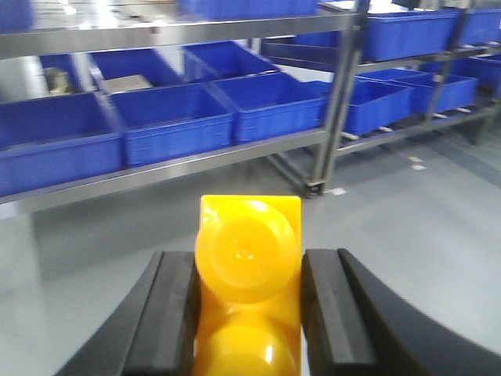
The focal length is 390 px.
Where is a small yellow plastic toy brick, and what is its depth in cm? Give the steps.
Pixel: (247, 256)
Endpoints: (201, 285), (299, 286)
Size in the image = sqrt((299 - 201)^2 + (286 - 285)^2) = 98 px
Actual size ≈ 2.7 cm
Distance from the camera = focal length * actual size / size in the image = 390 * 2.7 / 98 = 10.7 cm
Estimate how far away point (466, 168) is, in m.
2.318
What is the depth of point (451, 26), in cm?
179.1
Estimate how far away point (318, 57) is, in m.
1.759
